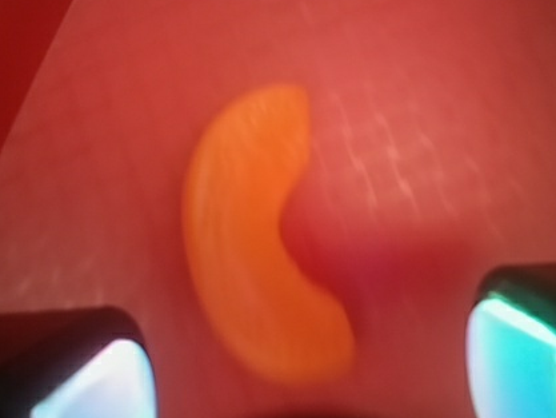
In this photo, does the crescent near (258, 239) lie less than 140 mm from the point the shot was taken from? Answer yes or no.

Yes

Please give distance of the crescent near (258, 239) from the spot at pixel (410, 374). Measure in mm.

Straight line: 46 mm.

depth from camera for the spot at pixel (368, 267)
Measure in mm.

It's about 100 mm away.

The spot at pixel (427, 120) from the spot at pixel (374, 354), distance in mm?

Somewhere around 55 mm.

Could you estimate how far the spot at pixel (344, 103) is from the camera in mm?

Somewhere near 101 mm.

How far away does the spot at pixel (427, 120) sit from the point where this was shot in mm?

The depth is 100 mm.

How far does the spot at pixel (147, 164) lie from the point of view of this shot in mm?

That's 102 mm.

